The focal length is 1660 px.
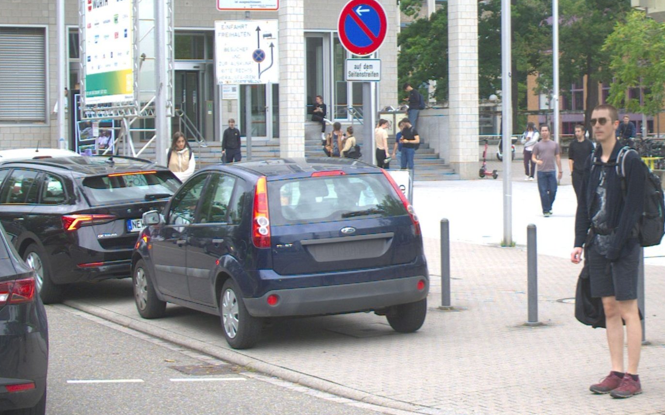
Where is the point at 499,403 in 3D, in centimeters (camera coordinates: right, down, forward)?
(105, 122, 1041)

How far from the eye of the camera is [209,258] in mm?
13852

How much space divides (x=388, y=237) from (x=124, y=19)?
61.7 ft

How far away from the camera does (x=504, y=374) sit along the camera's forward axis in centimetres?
1140

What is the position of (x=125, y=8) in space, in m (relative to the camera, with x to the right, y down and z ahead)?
(-3.85, -3.69, 30.90)

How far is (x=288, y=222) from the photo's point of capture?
12977 millimetres

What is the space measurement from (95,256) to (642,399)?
7945mm

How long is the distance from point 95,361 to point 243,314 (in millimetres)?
1225

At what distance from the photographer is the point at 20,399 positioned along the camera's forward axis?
814 cm

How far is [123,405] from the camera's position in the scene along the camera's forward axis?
416 inches

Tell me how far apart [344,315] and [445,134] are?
124 feet

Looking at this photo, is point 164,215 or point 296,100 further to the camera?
point 296,100

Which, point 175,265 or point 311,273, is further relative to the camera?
point 175,265

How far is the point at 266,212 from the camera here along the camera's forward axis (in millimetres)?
12937

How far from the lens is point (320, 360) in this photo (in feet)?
41.4

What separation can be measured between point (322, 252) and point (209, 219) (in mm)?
1629

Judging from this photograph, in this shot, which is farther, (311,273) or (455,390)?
(311,273)

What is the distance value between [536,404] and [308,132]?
36.5 metres

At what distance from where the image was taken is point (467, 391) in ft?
35.9

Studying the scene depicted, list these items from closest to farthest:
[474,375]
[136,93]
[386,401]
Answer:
1. [386,401]
2. [474,375]
3. [136,93]

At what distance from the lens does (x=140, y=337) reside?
1446 centimetres

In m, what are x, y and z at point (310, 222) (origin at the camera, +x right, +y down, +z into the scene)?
(-0.17, 0.12, 12.95)

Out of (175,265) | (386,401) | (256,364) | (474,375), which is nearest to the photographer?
(386,401)
